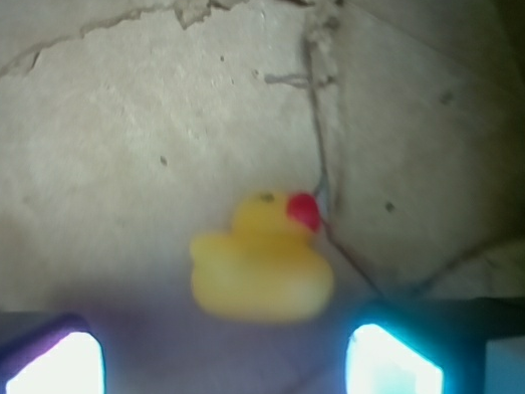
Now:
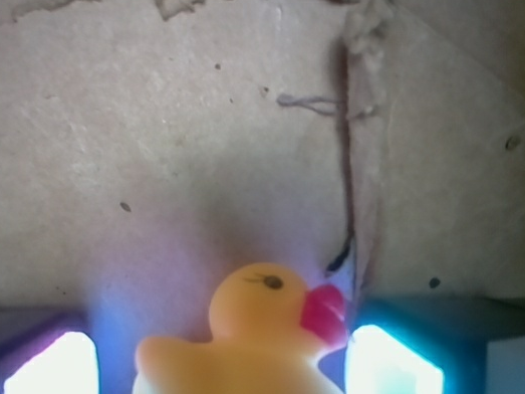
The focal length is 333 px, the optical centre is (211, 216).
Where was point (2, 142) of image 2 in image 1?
[78, 120]
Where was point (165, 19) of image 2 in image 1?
[184, 28]
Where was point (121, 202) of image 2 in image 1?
[161, 158]
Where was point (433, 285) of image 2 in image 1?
[389, 209]
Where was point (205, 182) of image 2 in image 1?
[217, 140]
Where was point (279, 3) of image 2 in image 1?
[262, 10]
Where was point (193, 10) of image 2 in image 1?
[203, 20]
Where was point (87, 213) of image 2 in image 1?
[137, 166]
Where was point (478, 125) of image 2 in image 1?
[417, 86]
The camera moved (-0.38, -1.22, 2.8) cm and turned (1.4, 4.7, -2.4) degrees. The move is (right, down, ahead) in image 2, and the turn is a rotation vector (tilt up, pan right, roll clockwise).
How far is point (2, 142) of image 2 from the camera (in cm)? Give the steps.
In image 1: (78, 120)
Lens distortion: too large to triangulate
Depth ≈ 6.2 cm
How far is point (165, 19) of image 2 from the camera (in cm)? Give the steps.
In image 1: (184, 28)
Lens distortion: too large to triangulate
Depth ≈ 6.0 cm
